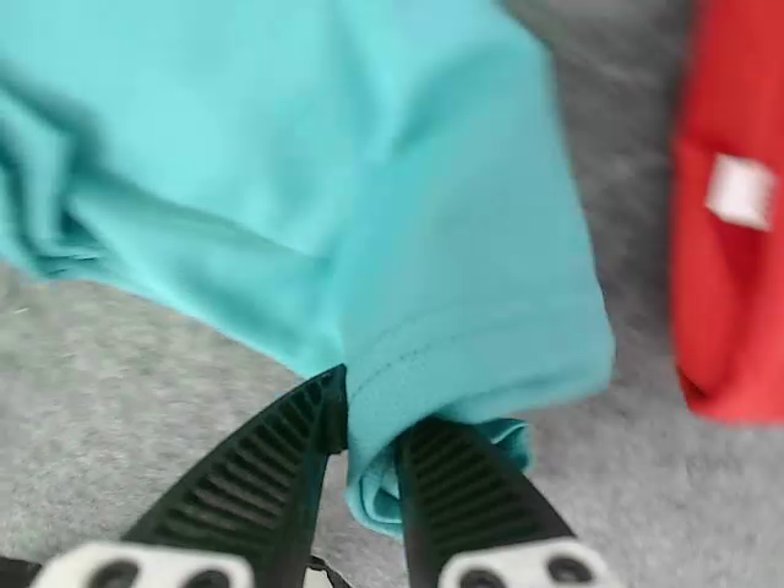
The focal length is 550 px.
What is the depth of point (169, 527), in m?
0.078
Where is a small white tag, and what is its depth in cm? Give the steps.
Location: (741, 186)
Opposite edges: (737, 223), (749, 159)
Size in the image = sqrt((749 - 737)^2 + (223 - 159)^2) = 65 px
Actual size: about 1.8 cm
Distance = focal length * actual size / size in the image = 550 * 1.8 / 65 = 15.2 cm
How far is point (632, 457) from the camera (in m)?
0.232
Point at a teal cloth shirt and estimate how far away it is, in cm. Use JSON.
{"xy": [327, 178], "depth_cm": 16.8}
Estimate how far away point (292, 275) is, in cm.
18.2
